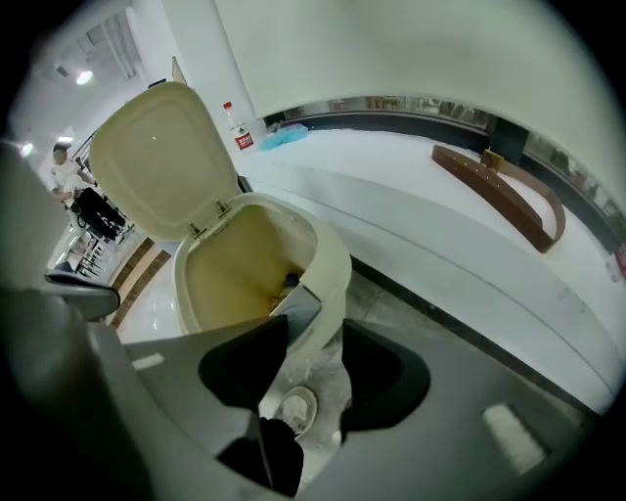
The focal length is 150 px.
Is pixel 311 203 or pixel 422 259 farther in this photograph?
pixel 311 203

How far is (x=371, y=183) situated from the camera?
0.221m

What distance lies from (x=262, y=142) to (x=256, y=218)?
1.428ft

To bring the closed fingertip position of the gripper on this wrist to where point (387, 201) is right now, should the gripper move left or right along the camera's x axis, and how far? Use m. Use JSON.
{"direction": "right", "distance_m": 0.123}

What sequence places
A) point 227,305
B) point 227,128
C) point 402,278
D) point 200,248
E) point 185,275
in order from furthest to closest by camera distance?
1. point 227,128
2. point 402,278
3. point 227,305
4. point 200,248
5. point 185,275

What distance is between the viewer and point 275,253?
0.414m

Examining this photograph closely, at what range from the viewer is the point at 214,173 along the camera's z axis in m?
0.213

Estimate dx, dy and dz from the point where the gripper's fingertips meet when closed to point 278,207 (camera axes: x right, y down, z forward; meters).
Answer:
(-0.053, -0.113, 0.119)

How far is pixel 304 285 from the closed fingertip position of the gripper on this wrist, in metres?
0.026

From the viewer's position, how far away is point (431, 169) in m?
0.206

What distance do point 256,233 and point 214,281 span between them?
0.139m

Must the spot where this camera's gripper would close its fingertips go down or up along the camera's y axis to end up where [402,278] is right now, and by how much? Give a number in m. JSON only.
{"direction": "down", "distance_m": 0.033}

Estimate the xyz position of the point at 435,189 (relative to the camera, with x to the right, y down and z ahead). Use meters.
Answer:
(0.177, -0.084, 0.176)

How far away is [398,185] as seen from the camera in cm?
19.8

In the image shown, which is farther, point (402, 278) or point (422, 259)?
point (402, 278)

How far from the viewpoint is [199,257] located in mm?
235

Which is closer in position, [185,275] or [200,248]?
[185,275]

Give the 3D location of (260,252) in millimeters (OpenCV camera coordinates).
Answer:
(-144, 18, 369)

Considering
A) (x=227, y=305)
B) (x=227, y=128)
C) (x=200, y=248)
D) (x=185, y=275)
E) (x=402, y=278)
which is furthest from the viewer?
(x=227, y=128)

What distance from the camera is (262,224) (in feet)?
1.056

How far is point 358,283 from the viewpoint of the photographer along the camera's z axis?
517 millimetres

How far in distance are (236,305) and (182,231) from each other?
0.208 m

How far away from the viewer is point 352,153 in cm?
29.8

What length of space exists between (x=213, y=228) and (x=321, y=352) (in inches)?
17.62

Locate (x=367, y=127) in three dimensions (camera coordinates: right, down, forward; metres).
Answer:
(0.165, -0.383, 0.390)

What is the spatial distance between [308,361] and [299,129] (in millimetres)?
816

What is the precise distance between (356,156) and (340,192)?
9.2 centimetres
